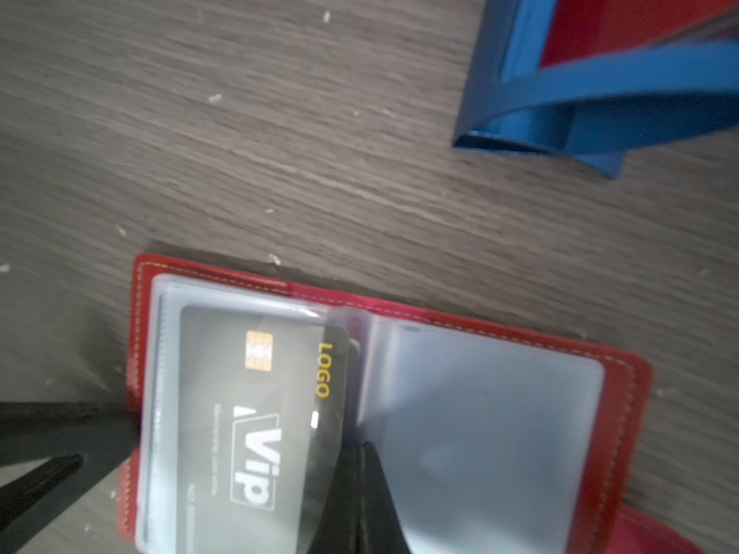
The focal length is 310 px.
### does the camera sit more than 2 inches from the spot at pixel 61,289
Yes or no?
Yes.

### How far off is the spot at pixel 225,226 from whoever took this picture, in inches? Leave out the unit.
4.1

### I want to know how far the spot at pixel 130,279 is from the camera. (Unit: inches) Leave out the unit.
4.4

